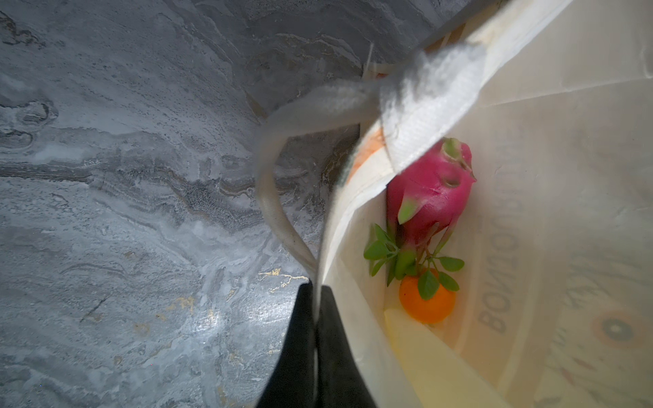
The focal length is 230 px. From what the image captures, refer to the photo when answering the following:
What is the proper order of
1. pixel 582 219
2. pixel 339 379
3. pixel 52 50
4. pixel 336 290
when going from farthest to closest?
pixel 52 50, pixel 582 219, pixel 336 290, pixel 339 379

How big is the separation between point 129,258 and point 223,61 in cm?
21.7

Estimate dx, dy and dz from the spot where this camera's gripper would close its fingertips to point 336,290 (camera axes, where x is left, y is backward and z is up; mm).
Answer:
(-11, -63, -12)

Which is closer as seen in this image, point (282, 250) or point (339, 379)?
point (339, 379)

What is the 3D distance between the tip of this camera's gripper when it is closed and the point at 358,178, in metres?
0.06

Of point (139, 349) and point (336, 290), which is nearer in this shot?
point (336, 290)

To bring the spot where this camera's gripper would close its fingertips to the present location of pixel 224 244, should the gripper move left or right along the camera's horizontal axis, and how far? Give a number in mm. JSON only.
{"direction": "left", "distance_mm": 107}

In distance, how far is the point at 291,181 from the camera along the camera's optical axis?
0.28 meters

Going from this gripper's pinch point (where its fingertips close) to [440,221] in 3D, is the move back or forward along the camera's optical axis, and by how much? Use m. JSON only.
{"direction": "forward", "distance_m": 0.154}

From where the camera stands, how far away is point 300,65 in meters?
0.28

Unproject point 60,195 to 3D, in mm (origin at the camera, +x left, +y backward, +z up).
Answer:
(245, -213, -2)

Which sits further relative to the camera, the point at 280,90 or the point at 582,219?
the point at 280,90

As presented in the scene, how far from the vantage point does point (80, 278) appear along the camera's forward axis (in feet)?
0.71

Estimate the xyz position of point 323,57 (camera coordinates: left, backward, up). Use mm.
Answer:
(-3, -294, 164)

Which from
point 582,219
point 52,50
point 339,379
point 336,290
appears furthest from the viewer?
point 52,50

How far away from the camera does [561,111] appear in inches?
6.91

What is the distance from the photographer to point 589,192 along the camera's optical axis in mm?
185

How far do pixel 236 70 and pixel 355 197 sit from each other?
24.7 cm

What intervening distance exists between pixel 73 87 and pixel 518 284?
461 mm

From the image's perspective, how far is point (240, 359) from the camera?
256 millimetres

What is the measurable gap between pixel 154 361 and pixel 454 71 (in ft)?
1.07

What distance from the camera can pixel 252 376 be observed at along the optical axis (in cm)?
26.0

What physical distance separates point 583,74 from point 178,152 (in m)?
0.33

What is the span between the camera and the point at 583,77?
0.483ft

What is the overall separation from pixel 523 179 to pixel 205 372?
0.37 metres

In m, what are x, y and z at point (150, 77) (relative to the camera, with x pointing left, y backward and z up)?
(0.175, -0.233, 0.111)

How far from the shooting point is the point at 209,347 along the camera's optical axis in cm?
24.6
